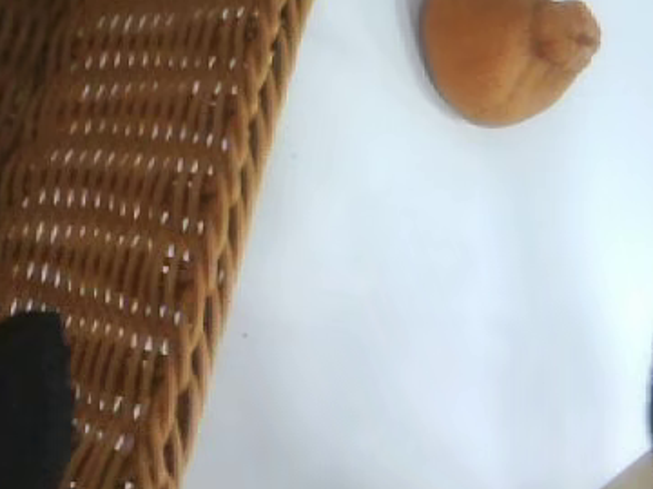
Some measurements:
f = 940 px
Prompt: quick q: the spot at pixel x=37, y=459 under 80 millimeters from the cam? Write 1 for yes and 0 for no.
Response: 0

Prompt: What's the distance from my viewpoint to the basket weave seen at x=124, y=221? Measure in millimeters. Leave out the unit.
Response: 256

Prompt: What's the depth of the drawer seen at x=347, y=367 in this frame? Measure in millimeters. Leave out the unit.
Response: not in the image

